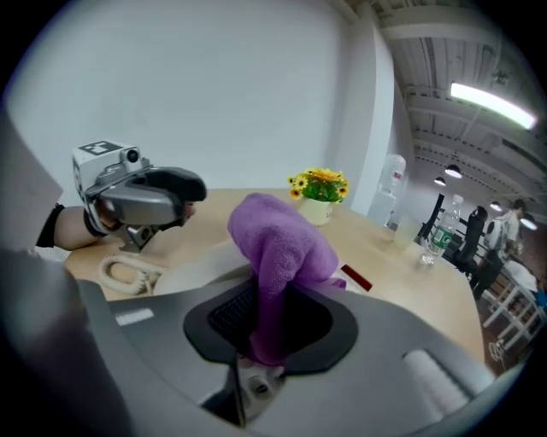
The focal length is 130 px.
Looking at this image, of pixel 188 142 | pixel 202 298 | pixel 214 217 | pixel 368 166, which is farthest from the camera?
pixel 368 166

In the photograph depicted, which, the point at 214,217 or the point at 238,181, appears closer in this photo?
the point at 214,217

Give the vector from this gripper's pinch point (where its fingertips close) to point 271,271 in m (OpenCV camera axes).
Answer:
(0.004, -0.011, -0.016)

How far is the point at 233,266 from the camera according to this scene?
4.24 inches

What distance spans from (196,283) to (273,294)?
0.07m

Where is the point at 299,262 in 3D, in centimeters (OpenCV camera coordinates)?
(1.9, 3.7, 9.7)

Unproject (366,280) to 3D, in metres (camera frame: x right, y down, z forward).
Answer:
(0.099, 0.071, 0.113)

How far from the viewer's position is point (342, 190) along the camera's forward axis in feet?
1.06

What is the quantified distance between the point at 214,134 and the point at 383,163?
1.46 metres

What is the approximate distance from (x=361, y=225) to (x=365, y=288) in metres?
0.40

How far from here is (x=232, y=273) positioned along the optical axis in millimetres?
105

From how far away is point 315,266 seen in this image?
4.00 inches

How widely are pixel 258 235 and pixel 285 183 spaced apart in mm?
742

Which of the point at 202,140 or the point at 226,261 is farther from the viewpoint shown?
the point at 202,140

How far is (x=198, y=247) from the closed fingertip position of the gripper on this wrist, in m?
0.18

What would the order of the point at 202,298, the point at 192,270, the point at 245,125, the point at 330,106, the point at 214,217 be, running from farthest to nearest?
the point at 330,106
the point at 245,125
the point at 214,217
the point at 192,270
the point at 202,298

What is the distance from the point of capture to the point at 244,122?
53.5cm

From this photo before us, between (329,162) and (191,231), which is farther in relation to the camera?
(329,162)

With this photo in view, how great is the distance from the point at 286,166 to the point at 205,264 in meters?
0.75

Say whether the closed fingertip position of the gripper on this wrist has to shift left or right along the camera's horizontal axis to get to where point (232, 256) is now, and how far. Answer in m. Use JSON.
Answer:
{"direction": "left", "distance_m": 0.033}

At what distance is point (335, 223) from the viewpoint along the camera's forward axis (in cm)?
41.9

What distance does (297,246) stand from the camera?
0.10m

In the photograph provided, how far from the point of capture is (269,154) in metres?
0.67

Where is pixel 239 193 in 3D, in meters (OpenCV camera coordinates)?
(-0.160, -0.100, 0.571)

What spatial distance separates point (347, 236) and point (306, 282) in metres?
0.32

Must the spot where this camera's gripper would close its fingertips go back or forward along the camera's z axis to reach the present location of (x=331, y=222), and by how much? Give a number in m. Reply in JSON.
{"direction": "forward", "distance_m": 0.315}

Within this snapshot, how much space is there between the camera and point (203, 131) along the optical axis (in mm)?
463
